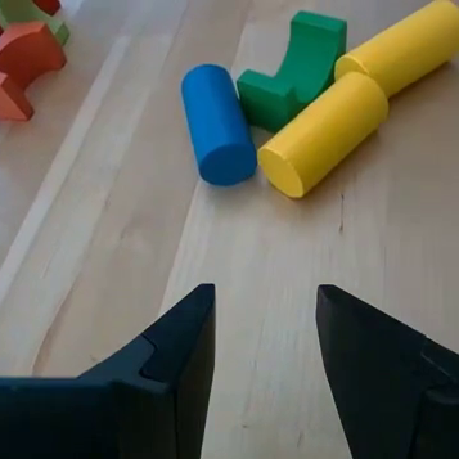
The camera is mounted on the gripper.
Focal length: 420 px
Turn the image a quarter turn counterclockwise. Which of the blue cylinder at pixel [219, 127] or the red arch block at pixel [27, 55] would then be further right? the blue cylinder
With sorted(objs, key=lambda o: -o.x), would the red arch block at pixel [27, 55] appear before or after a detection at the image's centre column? after
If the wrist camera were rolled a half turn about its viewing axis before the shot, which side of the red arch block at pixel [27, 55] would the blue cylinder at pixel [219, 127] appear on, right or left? left
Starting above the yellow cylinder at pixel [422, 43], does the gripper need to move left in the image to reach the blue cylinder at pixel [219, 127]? yes
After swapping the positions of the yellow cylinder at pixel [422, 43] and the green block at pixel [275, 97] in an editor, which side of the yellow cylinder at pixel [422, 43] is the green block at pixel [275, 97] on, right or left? right
